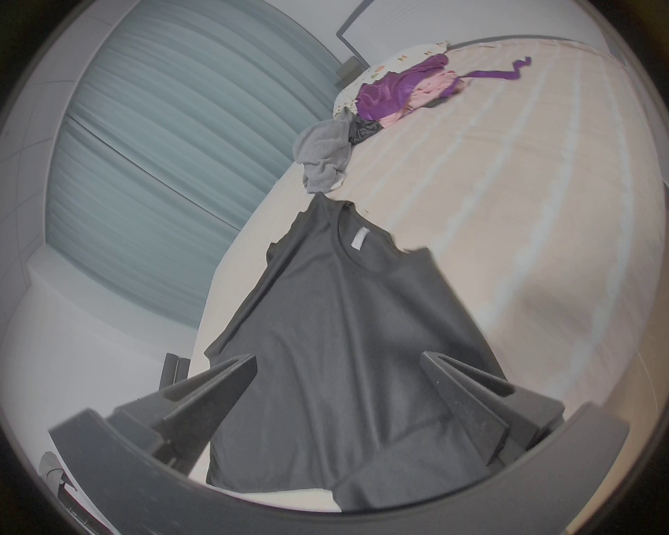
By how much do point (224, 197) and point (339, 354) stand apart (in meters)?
1.66

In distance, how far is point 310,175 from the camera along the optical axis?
1.280 ft

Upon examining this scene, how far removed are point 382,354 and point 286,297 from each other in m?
0.20

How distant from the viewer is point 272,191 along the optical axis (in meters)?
1.08

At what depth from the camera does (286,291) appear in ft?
1.04

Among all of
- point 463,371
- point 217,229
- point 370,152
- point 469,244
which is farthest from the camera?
point 217,229

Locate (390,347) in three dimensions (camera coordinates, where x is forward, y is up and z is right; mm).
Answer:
(146, -69, 50)

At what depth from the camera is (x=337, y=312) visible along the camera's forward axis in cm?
21.2

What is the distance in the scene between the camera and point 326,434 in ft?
0.45

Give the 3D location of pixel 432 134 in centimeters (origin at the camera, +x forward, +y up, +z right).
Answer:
(24.2, 22.8, 17.0)

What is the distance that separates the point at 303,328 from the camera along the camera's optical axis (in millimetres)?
240

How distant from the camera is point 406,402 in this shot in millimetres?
112

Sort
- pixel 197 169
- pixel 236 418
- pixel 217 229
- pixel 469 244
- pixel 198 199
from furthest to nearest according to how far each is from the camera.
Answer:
pixel 217 229, pixel 198 199, pixel 197 169, pixel 236 418, pixel 469 244

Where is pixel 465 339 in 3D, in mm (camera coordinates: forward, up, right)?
(105, -51, 94)

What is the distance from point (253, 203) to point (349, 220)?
148.0 cm

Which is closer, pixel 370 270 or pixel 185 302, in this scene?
pixel 370 270

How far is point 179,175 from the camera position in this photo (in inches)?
43.34

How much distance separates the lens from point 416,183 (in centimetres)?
22.2

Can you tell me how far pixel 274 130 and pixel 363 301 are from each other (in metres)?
1.60

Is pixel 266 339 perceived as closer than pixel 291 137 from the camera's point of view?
Yes

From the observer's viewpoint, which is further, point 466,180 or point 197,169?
point 197,169

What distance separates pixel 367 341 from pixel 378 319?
0.91 inches

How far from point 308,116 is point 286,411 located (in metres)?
1.76
